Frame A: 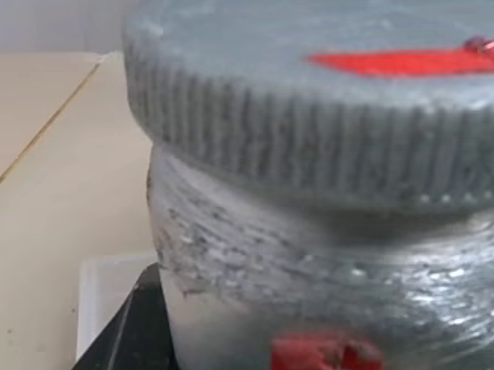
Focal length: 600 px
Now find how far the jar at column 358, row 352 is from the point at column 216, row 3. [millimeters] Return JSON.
{"answer_mm": 38}

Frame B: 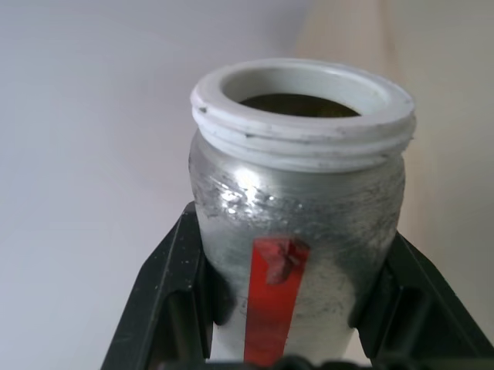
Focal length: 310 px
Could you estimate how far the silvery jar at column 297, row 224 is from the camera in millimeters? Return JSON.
{"answer_mm": 54}

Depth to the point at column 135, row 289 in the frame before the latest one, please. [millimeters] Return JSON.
{"answer_mm": 78}

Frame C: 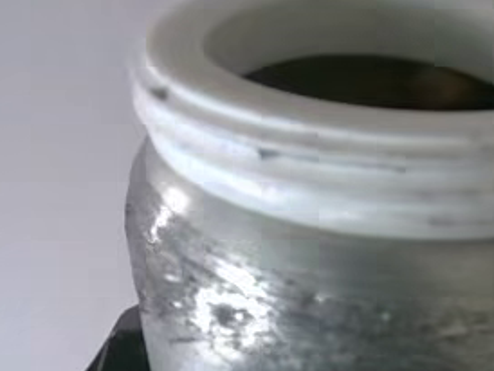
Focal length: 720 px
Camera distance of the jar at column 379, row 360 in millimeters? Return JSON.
{"answer_mm": 53}

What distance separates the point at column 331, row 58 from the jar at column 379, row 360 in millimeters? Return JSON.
{"answer_mm": 30}

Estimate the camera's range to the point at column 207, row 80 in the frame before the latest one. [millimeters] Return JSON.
{"answer_mm": 61}

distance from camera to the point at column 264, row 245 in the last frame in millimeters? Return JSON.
{"answer_mm": 54}

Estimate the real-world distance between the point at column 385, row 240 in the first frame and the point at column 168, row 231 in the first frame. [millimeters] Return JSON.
{"answer_mm": 21}

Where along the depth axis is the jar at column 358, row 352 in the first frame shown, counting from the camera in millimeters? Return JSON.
{"answer_mm": 54}

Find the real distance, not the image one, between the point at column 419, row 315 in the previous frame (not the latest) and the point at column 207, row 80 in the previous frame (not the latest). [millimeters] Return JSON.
{"answer_mm": 64}

